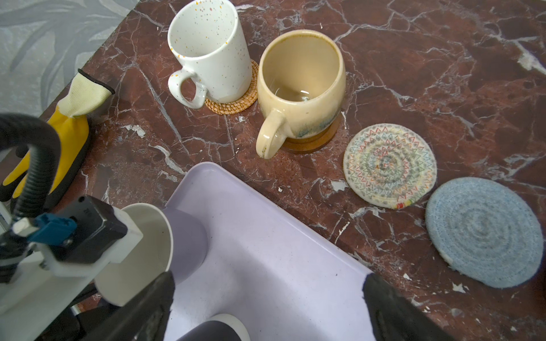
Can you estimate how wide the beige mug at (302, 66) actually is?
~9.0cm.
